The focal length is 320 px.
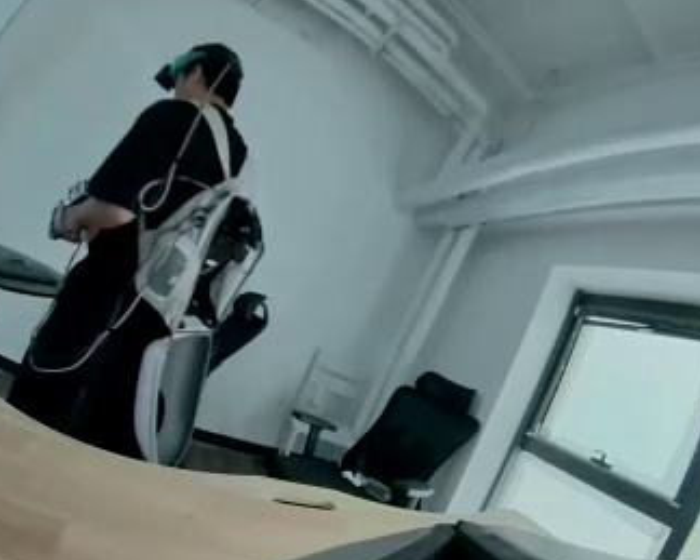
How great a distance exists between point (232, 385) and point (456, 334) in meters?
1.435

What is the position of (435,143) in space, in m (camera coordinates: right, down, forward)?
(0.607, -1.070, 2.482)

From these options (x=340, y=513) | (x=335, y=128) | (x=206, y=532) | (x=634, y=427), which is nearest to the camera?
(x=206, y=532)

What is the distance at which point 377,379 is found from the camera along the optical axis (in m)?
1.999

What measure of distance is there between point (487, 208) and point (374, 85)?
129.0cm

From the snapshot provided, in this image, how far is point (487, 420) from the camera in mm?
1374

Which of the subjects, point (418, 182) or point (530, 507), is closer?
point (530, 507)

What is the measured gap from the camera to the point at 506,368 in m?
1.438

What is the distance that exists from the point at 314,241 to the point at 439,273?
0.826 meters

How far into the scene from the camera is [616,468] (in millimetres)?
936

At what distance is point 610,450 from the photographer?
1.004m

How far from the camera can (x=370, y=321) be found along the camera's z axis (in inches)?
90.36

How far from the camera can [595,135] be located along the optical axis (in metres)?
0.992

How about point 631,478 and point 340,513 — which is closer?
point 340,513

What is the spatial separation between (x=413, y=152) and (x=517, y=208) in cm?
109.4

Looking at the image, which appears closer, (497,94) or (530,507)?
(530,507)

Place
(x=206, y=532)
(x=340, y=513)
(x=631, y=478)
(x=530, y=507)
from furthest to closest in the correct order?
(x=530, y=507), (x=631, y=478), (x=340, y=513), (x=206, y=532)

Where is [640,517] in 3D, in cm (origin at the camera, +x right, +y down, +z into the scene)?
(111.0, 90.1, 71.9)

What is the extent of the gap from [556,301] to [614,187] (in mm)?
686

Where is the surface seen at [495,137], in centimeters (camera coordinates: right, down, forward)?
(102.2, -112.1, 229.9)

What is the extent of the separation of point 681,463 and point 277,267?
234.1cm

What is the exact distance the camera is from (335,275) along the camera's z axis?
224.2cm

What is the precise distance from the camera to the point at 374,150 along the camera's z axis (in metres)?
2.338
